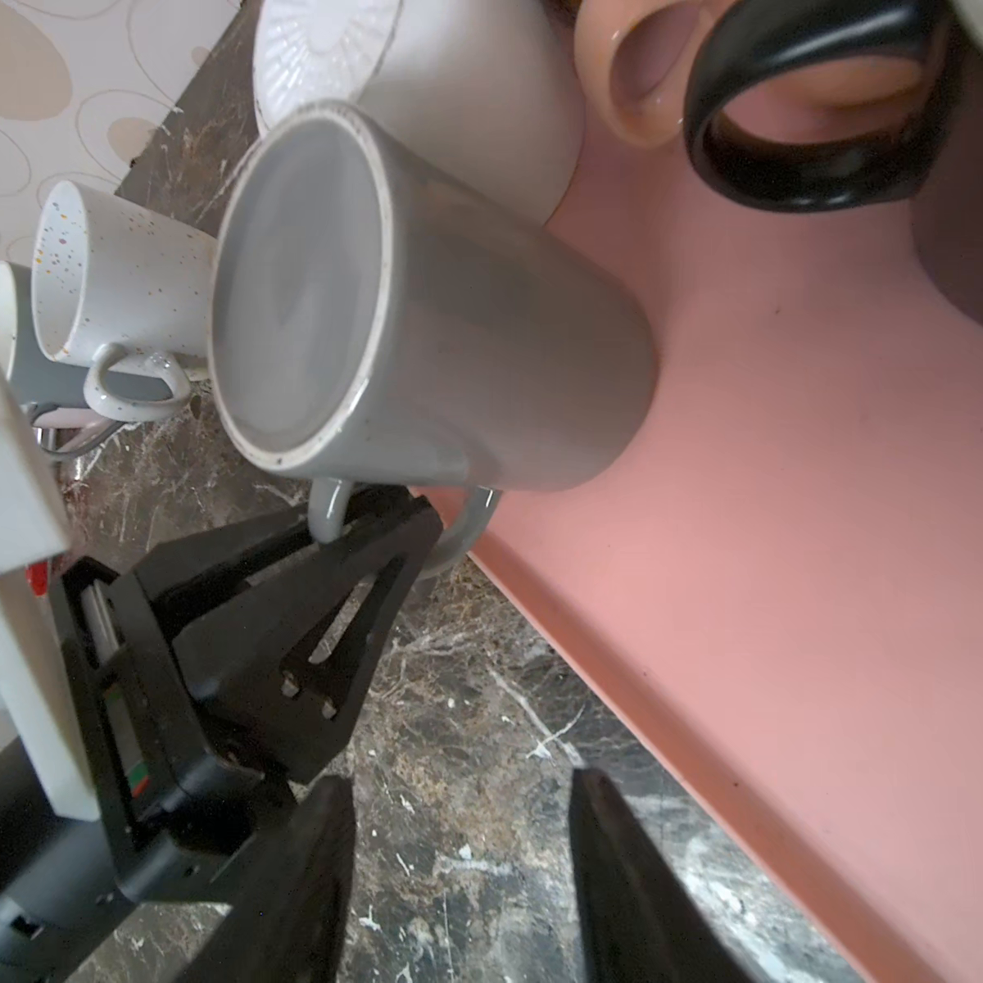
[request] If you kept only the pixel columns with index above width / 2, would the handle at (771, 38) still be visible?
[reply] Yes.
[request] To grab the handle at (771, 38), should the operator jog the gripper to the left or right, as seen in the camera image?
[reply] Right.
